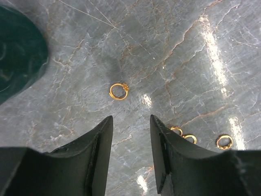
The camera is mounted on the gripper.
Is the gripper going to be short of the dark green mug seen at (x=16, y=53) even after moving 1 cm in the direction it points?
Yep
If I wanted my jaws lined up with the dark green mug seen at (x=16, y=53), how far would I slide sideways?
Left by 91 mm
